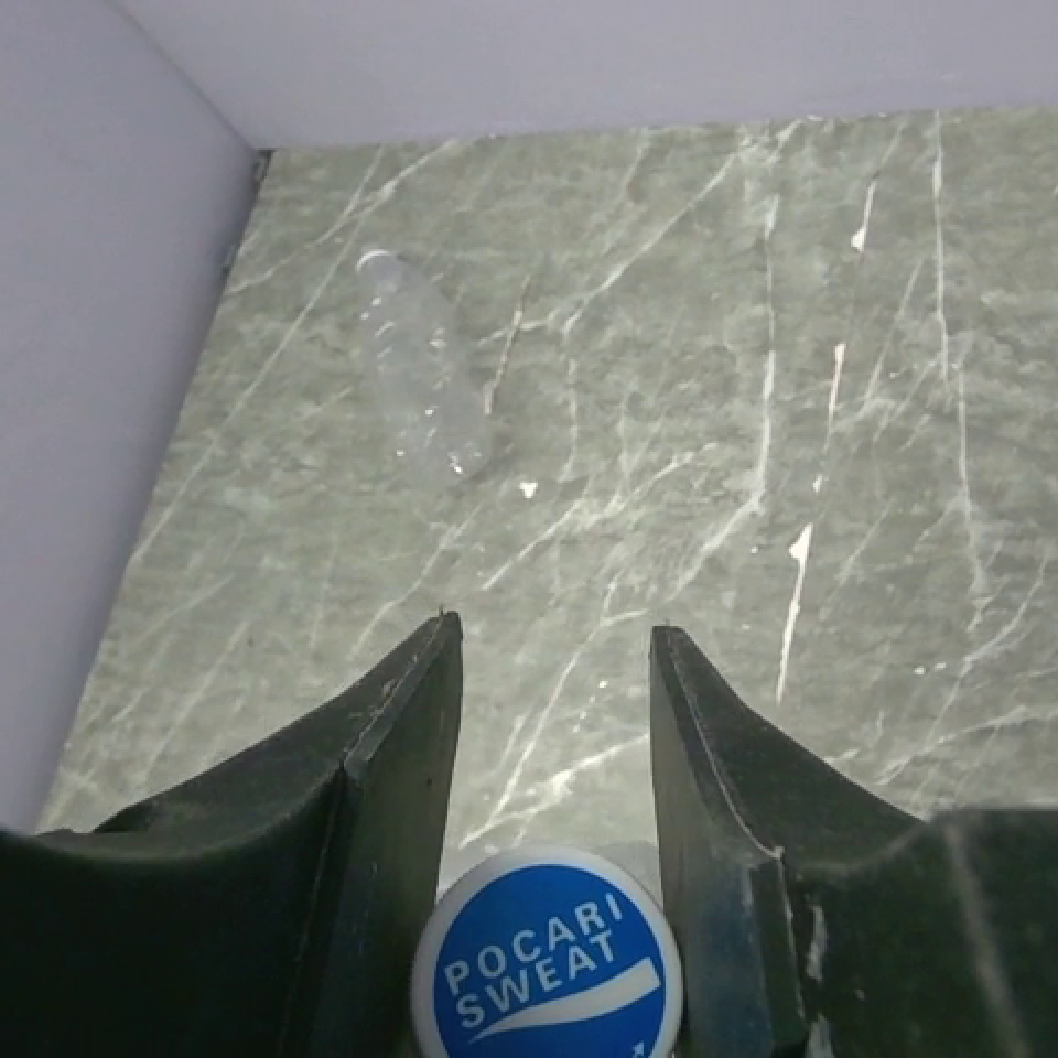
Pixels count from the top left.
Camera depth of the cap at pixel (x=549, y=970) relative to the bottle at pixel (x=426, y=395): closer.
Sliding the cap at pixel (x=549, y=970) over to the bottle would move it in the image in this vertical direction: up.
